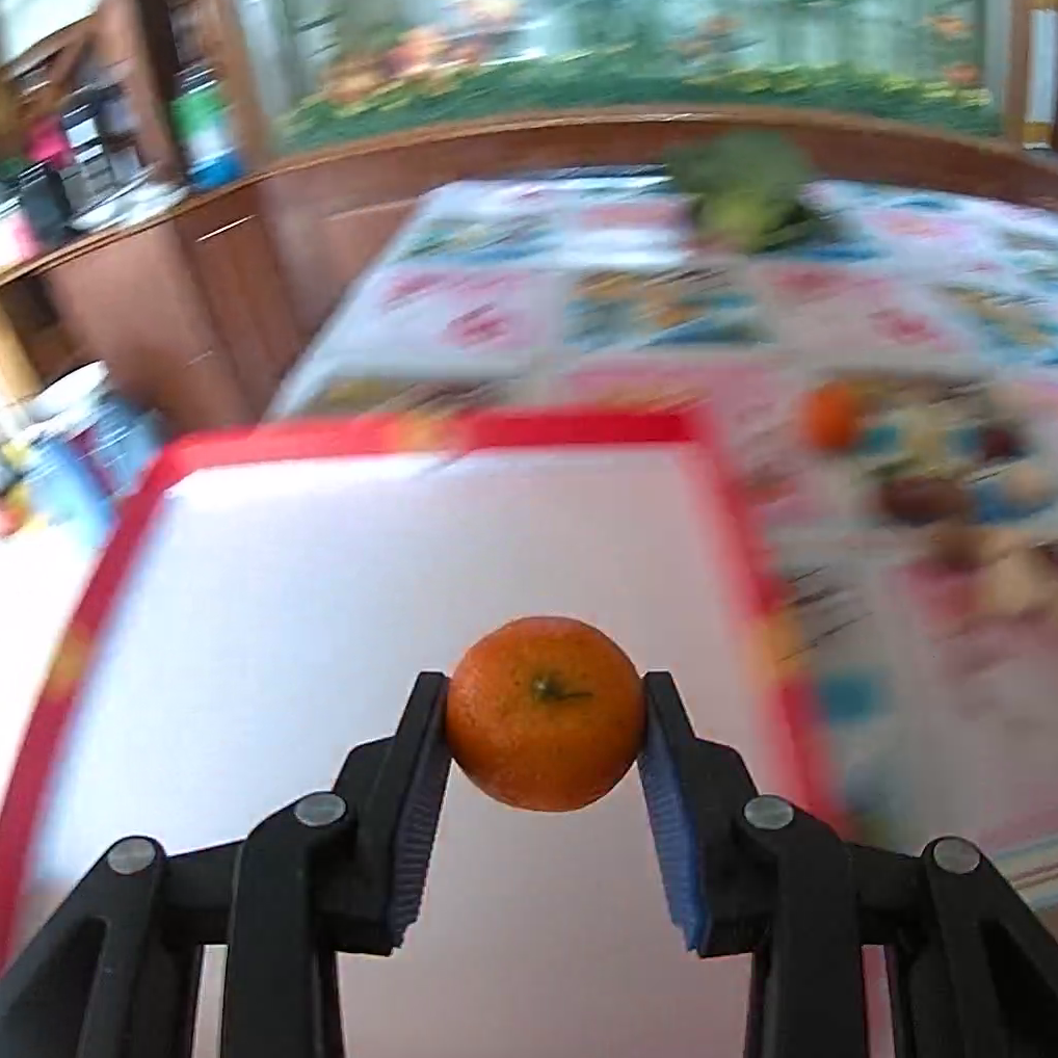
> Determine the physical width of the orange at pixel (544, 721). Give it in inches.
1.3 in.
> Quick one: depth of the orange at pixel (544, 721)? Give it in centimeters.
9.5 cm.
